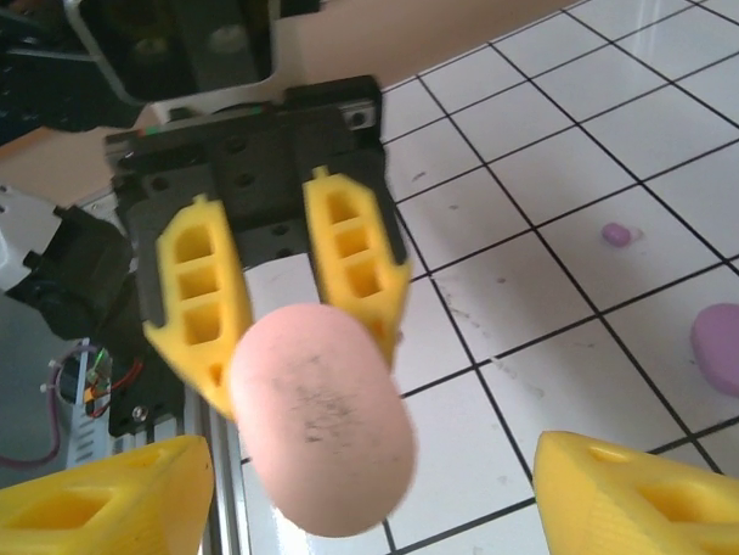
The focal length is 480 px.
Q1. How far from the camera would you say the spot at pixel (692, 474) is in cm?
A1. 7.1

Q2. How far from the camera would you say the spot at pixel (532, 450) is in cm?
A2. 31.9

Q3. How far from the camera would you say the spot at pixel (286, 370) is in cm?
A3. 11.9

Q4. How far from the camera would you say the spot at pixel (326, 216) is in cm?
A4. 14.6

